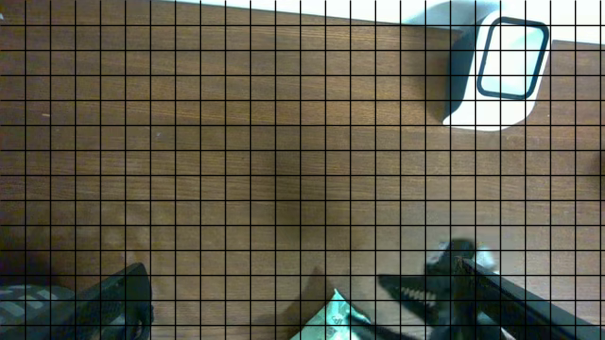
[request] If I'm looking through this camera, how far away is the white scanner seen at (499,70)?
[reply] 35 cm
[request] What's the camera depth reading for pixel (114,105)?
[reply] 37 cm
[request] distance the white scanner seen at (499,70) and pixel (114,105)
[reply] 46 cm
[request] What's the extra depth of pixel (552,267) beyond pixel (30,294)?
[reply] 12 cm
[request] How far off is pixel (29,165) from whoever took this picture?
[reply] 35 cm
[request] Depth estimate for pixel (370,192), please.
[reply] 40 cm
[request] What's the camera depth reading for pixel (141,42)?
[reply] 38 cm
